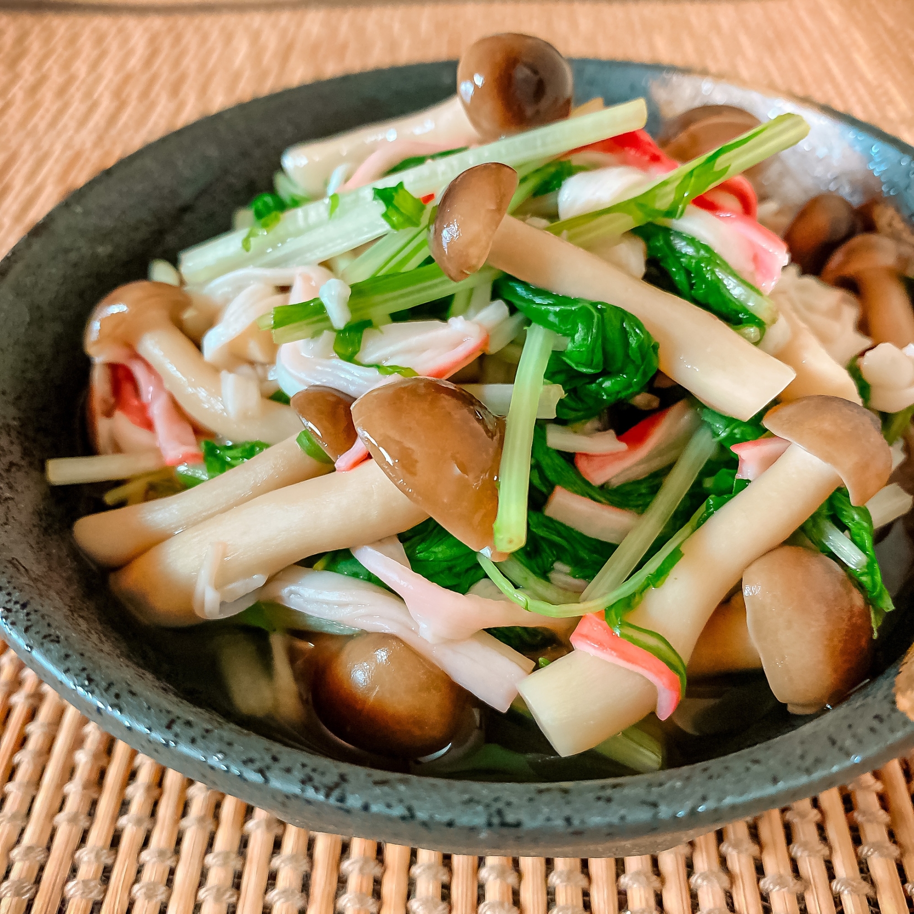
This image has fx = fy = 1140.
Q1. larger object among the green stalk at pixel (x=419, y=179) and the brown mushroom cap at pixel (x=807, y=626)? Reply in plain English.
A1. In the comparison of the green stalk at pixel (x=419, y=179) and the brown mushroom cap at pixel (x=807, y=626), the larger is the green stalk.

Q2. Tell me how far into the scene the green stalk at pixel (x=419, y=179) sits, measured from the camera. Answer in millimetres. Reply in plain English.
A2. The green stalk at pixel (x=419, y=179) appears at a camera distance of 155 mm.

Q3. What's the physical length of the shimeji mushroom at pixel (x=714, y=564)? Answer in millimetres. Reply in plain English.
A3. The longest visible dimension of the shimeji mushroom at pixel (x=714, y=564) is 52 mm.

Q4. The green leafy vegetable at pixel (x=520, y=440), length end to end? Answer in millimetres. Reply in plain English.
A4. The true length of the green leafy vegetable at pixel (x=520, y=440), not its pixel size, is 26 mm.

